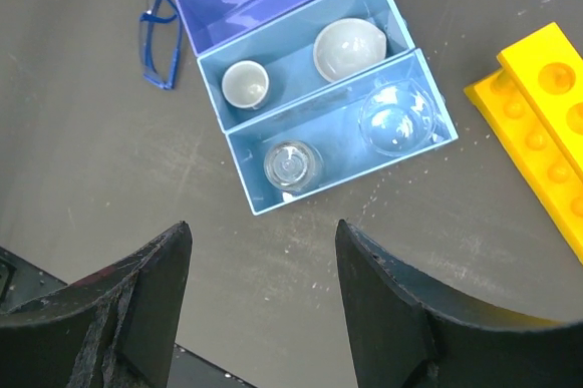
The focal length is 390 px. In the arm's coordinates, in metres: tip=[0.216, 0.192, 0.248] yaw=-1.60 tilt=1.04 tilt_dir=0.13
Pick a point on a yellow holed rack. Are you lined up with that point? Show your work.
Yellow holed rack: at (537, 102)
Spot straight below the gripper: (328, 235)
Offset right in the image ≈ 0.150 m
Offset up in the image ≈ 0.088 m
Image right, in the arm's axes = (cos(yaw), sin(yaw)) = (cos(-1.60), sin(-1.60)) = (-0.029, -1.000)
Image up, in the arm's axes = (-sin(yaw), cos(yaw)) = (1.000, -0.029)
Move = offset right × image right + offset up × image up = 0.150 × (-0.029, -1.000) + 0.088 × (1.000, -0.029) = (0.084, -0.153) m
New position = tip + move = (0.216, 0.192) + (0.084, -0.153) = (0.300, 0.039) m
Length of the move = √(0.084² + (-0.153)²) = 0.175 m
Lined up (within 0.02 m)? 0.175 ≥ 0.02, so no
